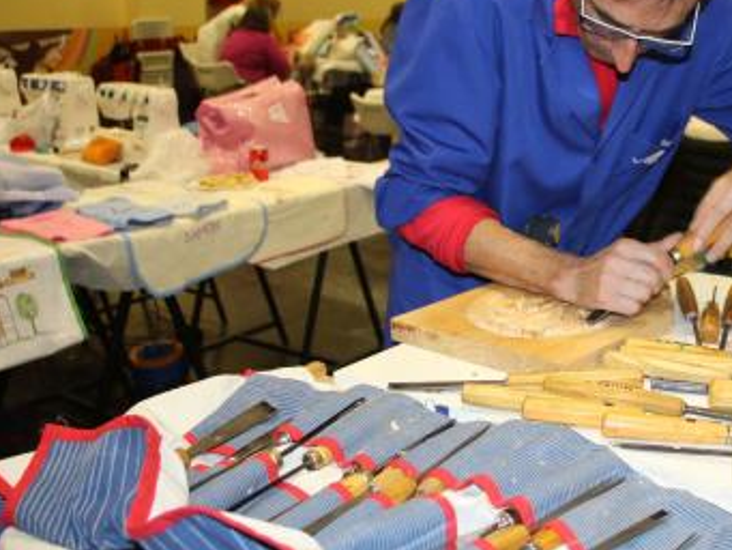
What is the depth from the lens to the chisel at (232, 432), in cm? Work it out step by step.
Edge pixels: (179, 456), (273, 406)
Real size parallel to the image plane ≈ 12.6 cm
Apparent size = √((273 - 179)² + (456 - 406)²) = 106 px
Focal length ≈ 1050 px
Depth = focal length · real size / apparent size = 1050 · 12.6 / 106 = 124.8 cm
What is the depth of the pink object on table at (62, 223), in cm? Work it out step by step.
Edge pixels: (0, 231), (102, 221)
Real size parallel to the image plane ≈ 28.4 cm
Apparent size = √((102 - 0)² + (231 - 221)²) = 102 px
Depth = focal length · real size / apparent size = 1050 · 28.4 / 102 = 292.4 cm
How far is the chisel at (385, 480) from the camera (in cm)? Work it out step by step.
Edge pixels: (304, 530), (489, 425)
Real size parallel to the image plane ≈ 22.3 cm
Apparent size = √((489 - 304)² + (530 - 425)²) = 213 px
Depth = focal length · real size / apparent size = 1050 · 22.3 / 213 = 109.9 cm
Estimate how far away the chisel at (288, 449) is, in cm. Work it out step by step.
Edge pixels: (226, 509), (365, 398)
Real size parallel to the image plane ≈ 20.7 cm
Apparent size = √((365 - 226)² + (509 - 398)²) = 178 px
Depth = focal length · real size / apparent size = 1050 · 20.7 / 178 = 122.1 cm
